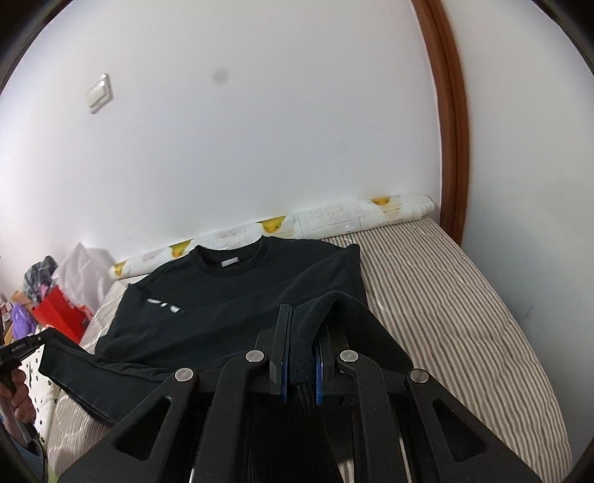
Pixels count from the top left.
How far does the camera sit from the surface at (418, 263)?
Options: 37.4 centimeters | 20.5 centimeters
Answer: 37.4 centimeters
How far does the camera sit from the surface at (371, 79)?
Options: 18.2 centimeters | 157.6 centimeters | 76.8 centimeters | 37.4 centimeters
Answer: 37.4 centimeters
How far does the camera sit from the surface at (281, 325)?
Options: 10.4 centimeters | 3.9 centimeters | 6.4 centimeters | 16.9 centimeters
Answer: 10.4 centimeters
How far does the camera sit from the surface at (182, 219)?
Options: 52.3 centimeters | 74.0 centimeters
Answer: 52.3 centimeters
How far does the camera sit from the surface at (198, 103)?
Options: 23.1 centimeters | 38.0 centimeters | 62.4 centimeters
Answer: 38.0 centimeters
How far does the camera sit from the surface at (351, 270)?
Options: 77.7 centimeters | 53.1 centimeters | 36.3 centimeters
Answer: 36.3 centimeters
